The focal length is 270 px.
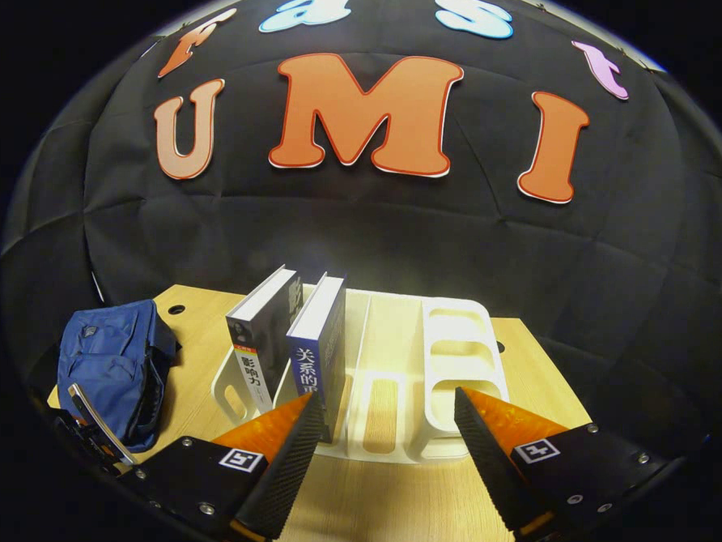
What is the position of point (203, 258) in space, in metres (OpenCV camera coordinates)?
(-0.439, -0.042, 0.636)

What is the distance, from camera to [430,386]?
0.255 m

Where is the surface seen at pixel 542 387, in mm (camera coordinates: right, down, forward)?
(369, 270, 391)

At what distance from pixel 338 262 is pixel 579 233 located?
0.578 m

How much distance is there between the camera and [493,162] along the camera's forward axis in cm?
41.4

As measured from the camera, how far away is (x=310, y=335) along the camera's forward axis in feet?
0.676

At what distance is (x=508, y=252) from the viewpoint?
0.511 meters

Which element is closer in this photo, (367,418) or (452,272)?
(367,418)

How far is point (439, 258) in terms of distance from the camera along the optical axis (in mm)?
548

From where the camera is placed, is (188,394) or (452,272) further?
(452,272)

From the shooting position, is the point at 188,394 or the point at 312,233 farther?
the point at 312,233

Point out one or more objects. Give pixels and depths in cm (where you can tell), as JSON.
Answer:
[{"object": "blue book", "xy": [316, 339], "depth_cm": 20.2}, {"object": "white bookshelf", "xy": [457, 364], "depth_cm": 29.8}, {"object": "dark book", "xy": [263, 331], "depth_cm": 25.2}, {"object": "bag", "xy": [109, 364]}]

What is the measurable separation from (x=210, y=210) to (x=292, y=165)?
259mm

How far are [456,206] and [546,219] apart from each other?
0.702 ft

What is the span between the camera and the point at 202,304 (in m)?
0.642

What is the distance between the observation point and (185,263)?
2.154ft

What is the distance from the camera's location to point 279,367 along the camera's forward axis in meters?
0.295

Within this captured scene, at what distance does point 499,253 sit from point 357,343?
36.9cm
